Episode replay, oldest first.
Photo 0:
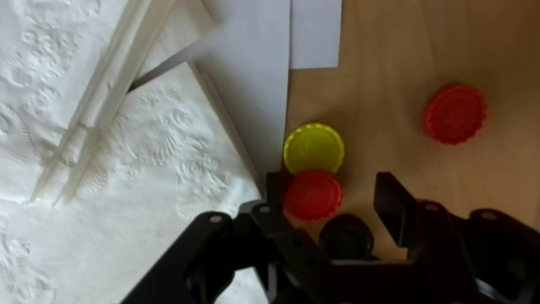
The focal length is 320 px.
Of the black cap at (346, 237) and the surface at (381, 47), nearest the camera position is the surface at (381, 47).
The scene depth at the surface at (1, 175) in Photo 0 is 134 mm.
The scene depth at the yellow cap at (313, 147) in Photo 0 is 162 mm.
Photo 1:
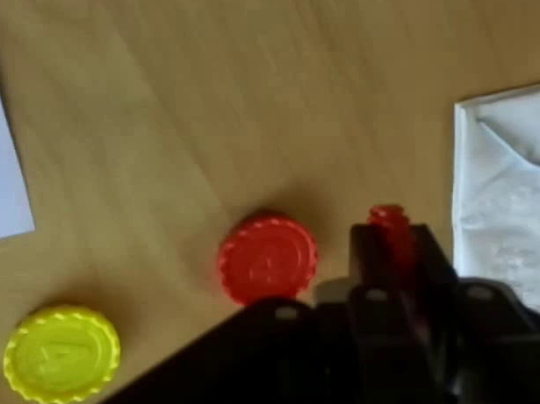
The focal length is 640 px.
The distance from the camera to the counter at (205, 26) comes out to 165 mm.
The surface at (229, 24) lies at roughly 166 mm from the camera.
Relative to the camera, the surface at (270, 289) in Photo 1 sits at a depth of 198 mm.
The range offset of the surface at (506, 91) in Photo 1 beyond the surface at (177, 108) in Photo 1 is 30 mm.
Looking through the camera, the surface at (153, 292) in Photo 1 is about 191 mm away.
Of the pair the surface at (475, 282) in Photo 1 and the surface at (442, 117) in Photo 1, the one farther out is the surface at (442, 117) in Photo 1.
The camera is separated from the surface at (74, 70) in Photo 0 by 126 mm.
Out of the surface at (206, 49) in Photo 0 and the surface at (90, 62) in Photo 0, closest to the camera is the surface at (90, 62) in Photo 0.
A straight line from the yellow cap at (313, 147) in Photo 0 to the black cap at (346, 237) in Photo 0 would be 56 mm long.
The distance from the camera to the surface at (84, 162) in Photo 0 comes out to 145 mm.
